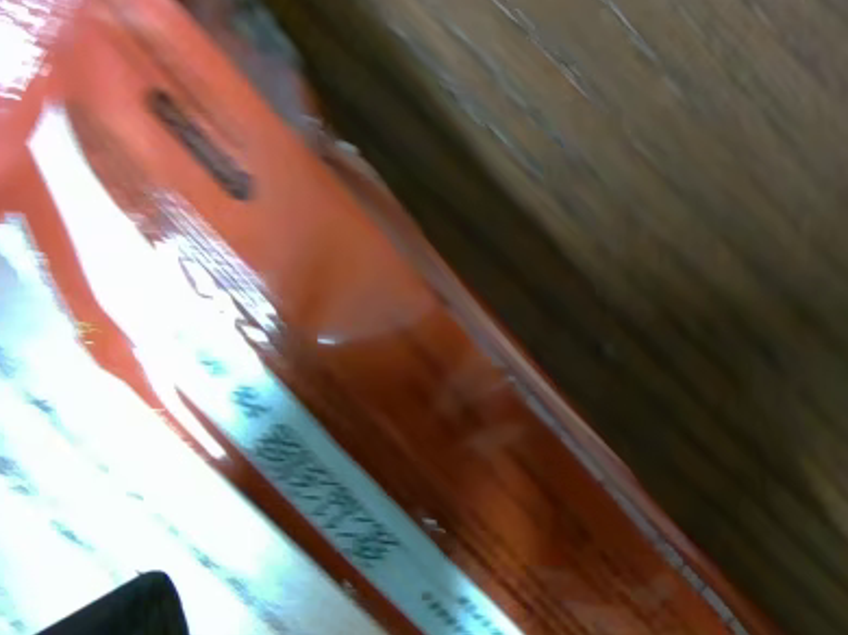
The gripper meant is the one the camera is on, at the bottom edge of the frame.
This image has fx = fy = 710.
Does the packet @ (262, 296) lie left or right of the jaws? Left, I think.
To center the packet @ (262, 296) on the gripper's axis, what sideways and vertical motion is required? You'd move 30 millimeters left and 43 millimeters up.
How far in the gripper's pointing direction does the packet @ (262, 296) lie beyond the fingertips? 7 millimeters or so.
